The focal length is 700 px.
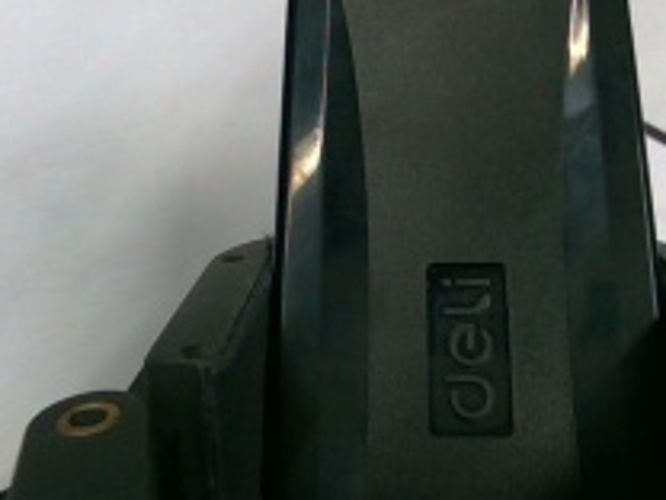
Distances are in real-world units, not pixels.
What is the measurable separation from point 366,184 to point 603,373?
0.034m

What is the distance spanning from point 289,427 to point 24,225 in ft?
0.405

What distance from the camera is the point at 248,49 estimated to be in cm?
19.4

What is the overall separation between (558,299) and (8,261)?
0.139m

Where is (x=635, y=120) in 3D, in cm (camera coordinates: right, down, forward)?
(3.7, -1.6, 8.1)

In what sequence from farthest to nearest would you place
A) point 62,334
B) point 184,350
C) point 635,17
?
point 635,17 → point 62,334 → point 184,350

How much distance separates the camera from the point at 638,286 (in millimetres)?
76

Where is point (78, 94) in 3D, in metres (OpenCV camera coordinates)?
(-0.066, -0.041, 0.189)

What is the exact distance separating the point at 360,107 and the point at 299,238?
18mm

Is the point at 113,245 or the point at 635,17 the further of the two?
the point at 635,17

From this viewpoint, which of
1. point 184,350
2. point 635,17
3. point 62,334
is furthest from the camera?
point 635,17

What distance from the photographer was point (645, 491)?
0.070m

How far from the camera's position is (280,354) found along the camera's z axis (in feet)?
0.259

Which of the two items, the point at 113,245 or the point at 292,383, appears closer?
the point at 292,383

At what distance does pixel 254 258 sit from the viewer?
89 mm

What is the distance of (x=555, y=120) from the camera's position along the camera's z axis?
0.082 metres

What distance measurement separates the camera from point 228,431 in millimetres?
68

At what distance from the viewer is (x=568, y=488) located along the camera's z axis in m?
0.070

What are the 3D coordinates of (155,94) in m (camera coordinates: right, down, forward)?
(-0.046, -0.041, 0.189)

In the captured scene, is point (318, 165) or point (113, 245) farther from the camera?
point (113, 245)

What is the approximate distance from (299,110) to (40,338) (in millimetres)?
106

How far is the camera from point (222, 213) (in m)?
0.175

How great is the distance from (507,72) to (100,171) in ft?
0.410
